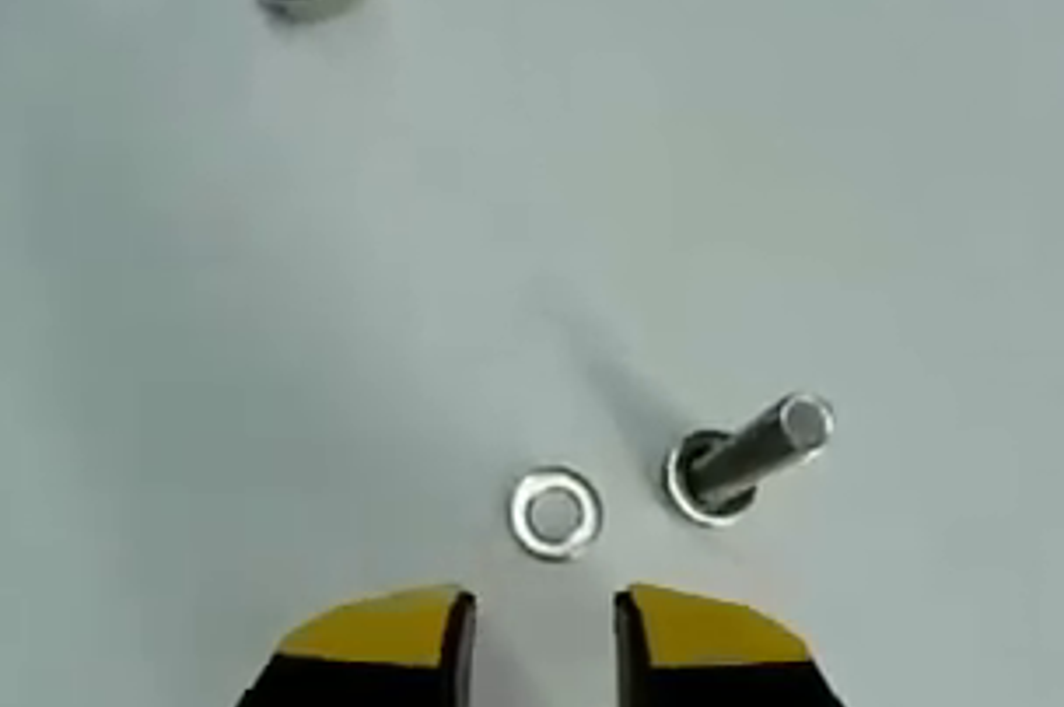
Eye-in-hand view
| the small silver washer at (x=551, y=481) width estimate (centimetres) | 1.9 |
